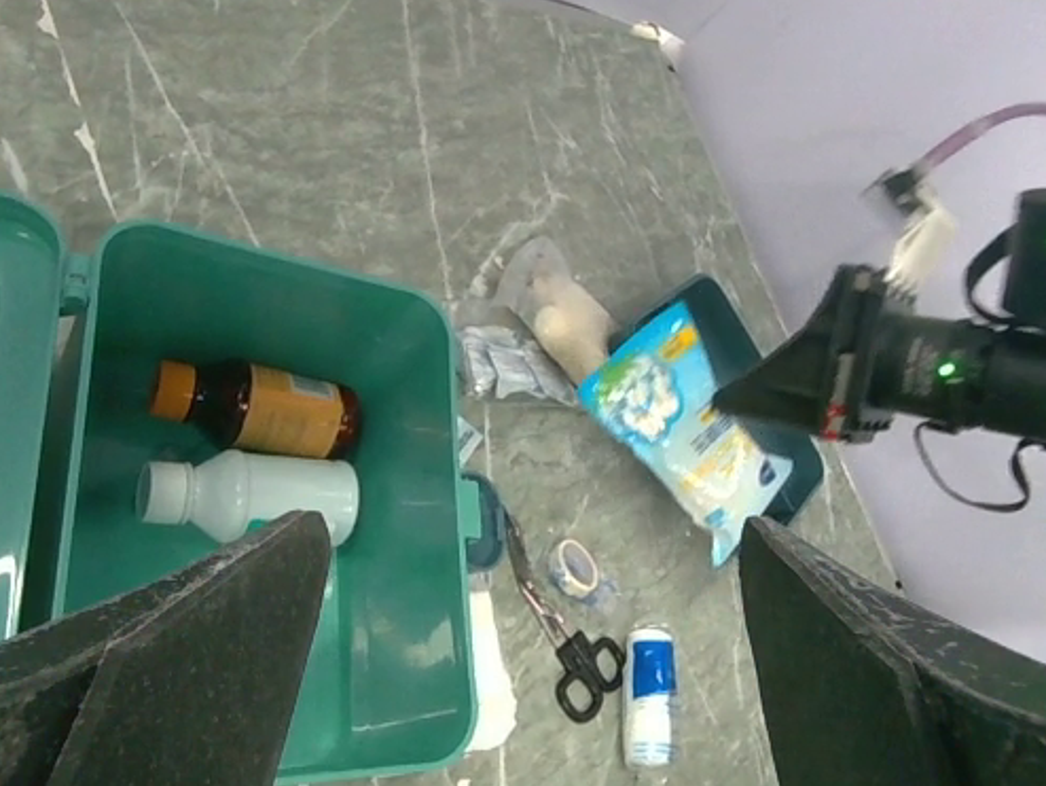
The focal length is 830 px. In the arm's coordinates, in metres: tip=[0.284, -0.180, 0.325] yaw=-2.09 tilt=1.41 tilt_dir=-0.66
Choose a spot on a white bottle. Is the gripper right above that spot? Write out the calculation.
White bottle: pixel (233, 490)
Going straight down, the gripper lands at: (138, 729)
Error right in the image ~ 0.009 m
Error up in the image ~ 0.104 m
Image right, in the arm's axes = (cos(yaw), sin(yaw)) = (cos(-2.09), sin(-2.09)) = (-0.496, -0.868)
Image up, in the arm's axes = (-sin(yaw), cos(yaw)) = (0.868, -0.496)
Move = error right * image right + error up * image up = 0.009 * (-0.496, -0.868) + 0.104 * (0.868, -0.496) = (0.086, -0.059) m
New position = tip + move = (0.284, -0.180) + (0.086, -0.059) = (0.370, -0.239) m
Length of the move = sqrt(0.086**2 + (-0.059)**2) = 0.104 m
Lined up (within 0.02 m)? 0.104 >= 0.02, so no
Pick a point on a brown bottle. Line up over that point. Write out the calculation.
Brown bottle: pixel (248, 405)
Going straight down, the gripper lands at: (138, 729)
Error right in the image ~ 0.006 m
Error up in the image ~ 0.149 m
Image right, in the arm's axes = (cos(yaw), sin(yaw)) = (cos(-2.09), sin(-2.09)) = (-0.496, -0.868)
Image up, in the arm's axes = (-sin(yaw), cos(yaw)) = (0.868, -0.496)
Move = error right * image right + error up * image up = 0.006 * (-0.496, -0.868) + 0.149 * (0.868, -0.496) = (0.126, -0.079) m
New position = tip + move = (0.284, -0.180) + (0.126, -0.079) = (0.410, -0.259) m
Length of the move = sqrt(0.126**2 + (-0.079)**2) = 0.149 m
Lined up before moving (within 0.02 m)? 0.149 >= 0.02, so no
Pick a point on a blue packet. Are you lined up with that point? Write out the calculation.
Blue packet: pixel (653, 393)
Going straight down, the gripper lands at: (138, 729)
Error right in the image ~ 0.228 m
Error up in the image ~ 0.211 m
Image right, in the arm's axes = (cos(yaw), sin(yaw)) = (cos(-2.09), sin(-2.09)) = (-0.496, -0.868)
Image up, in the arm's axes = (-sin(yaw), cos(yaw)) = (0.868, -0.496)
Move = error right * image right + error up * image up = 0.228 * (-0.496, -0.868) + 0.211 * (0.868, -0.496) = (0.070, -0.303) m
New position = tip + move = (0.284, -0.180) + (0.070, -0.303) = (0.354, -0.483) m
Length of the move = sqrt(0.070**2 + (-0.303)**2) = 0.311 m
Lined up (within 0.02 m)? 0.311 >= 0.02, so no
